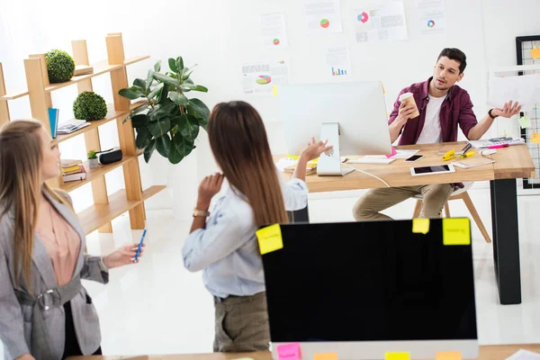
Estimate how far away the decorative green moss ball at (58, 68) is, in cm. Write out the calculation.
Opposite edges: (57, 49), (57, 83)
True size ~ 22.2 cm
Apparent size = 83 - 49 = 34 px
Focal length ~ 1170 px
Depth = focal length * true size / apparent size = 1170 * 22.2 / 34 = 763.9 cm
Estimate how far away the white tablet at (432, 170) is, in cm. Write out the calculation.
Opposite edges: (410, 171), (454, 168)
True size ~ 22.5 cm
Apparent size = sqrt((454 - 410)**2 + (171 - 168)**2) = 44 px
Depth = focal length * true size / apparent size = 1170 * 22.5 / 44 = 598.3 cm
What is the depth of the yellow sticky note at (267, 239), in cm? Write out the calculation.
Opposite edges: (266, 226), (273, 251)
True size ~ 6.7 cm
Apparent size = sqrt((273 - 266)**2 + (251 - 226)**2) = 26 px
Depth = focal length * true size / apparent size = 1170 * 6.7 / 26 = 301.5 cm
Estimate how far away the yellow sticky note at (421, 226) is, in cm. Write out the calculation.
Opposite edges: (412, 226), (429, 226)
True size ~ 4.2 cm
Apparent size = 429 - 412 = 17 px
Depth = focal length * true size / apparent size = 1170 * 4.2 / 17 = 289.1 cm
